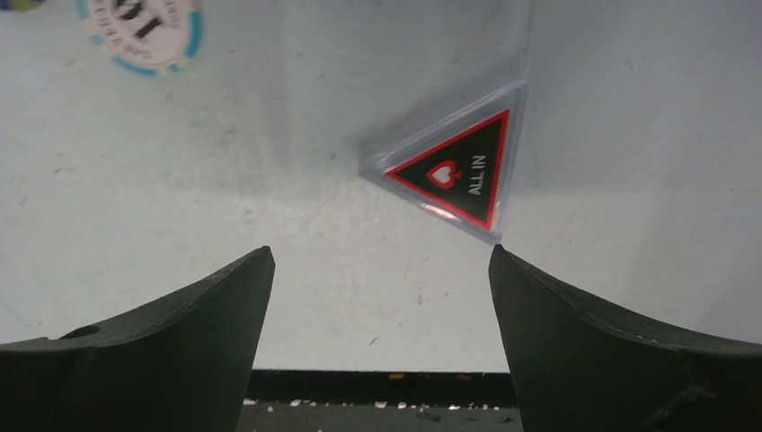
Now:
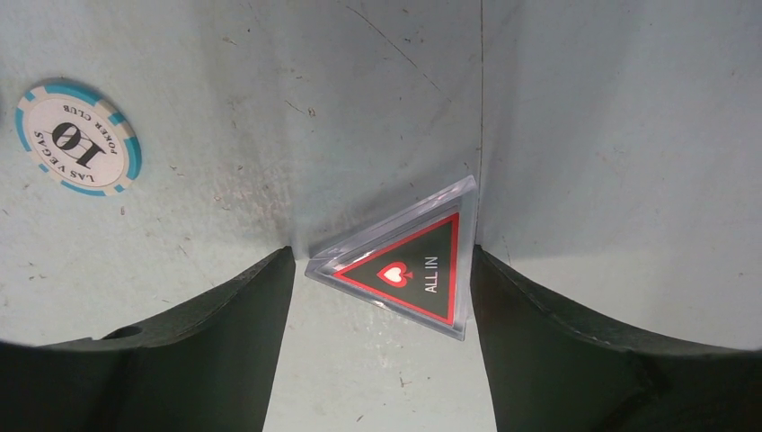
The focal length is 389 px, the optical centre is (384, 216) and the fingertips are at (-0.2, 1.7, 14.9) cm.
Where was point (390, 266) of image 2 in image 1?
[440, 165]
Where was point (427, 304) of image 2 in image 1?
[469, 207]
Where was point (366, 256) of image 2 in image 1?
[418, 154]
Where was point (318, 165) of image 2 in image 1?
[375, 56]
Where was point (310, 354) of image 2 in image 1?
[335, 266]
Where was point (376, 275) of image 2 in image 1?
[425, 175]
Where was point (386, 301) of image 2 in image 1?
[432, 202]
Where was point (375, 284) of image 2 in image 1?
[423, 185]
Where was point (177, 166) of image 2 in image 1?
[236, 48]
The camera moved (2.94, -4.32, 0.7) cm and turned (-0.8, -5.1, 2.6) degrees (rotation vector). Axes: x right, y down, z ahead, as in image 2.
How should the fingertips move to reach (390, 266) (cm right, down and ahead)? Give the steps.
Match in image 1: (440, 165)
Lens distortion: small
Corrected for the turn = (440, 165) rotated by (0.8, 5.1, -2.6) degrees = (473, 155)
Shift in y = 155 - 266 = -111 px
Pixels from centre = 155 - 216 = -61 px
Depth = (focal length * move down - pixels from centre * move ahead) / shift = (389 * (-4.32) - (-61) * 0.7) / (-111) = (-1680.48 - (-42.7)) / (-111) = -1637.78 / (-111) = 14.8 cm
Right of the camera = (x - centre x) * depth / focal length = (390 - 384) * 14.8 / 389 = 0.2 cm
Down from the camera = (y - centre y) * depth / focal length = (266 - 216) * 14.8 / 389 = 1.9 cm
From the fingertips = (right, down, depth) - fingertips = (0.2, 1.9, 14.8) - (-0.2, 1.7, 14.9) = (0.4, 0.2, -0.1) cm
Would closing now pinch that exact spot? yes
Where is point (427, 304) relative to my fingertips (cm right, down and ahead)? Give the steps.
Match in image 1: (469, 207)
Lens distortion: small
Corrected for the turn = (469, 207) rotated by (0.8, 5.1, -2.6) degrees = (506, 197)
Shift in y = 197 - 304 = -107 px
Pixels from centre = 197 - 216 = -19 px
Depth = (focal length * move down - pixels from centre * move ahead) / shift = (389 * (-4.32) - (-19) * 0.7) / (-107) = (-1680.48 - (-13.3)) / (-107) = -1667.18 / (-107) = 15.6 cm
Right of the camera = (x - centre x) * depth / focal length = (427 - 384) * 15.6 / 389 = 1.7 cm
Down from the camera = (y - centre y) * depth / focal length = (304 - 216) * 15.6 / 389 = 3.5 cm
From the fingertips = (right, down, depth) - fingertips = (1.7, 3.5, 15.6) - (-0.2, 1.7, 14.9) = (1.9, 1.8, 0.7) cm
Would closing now pinch that exact spot? maybe
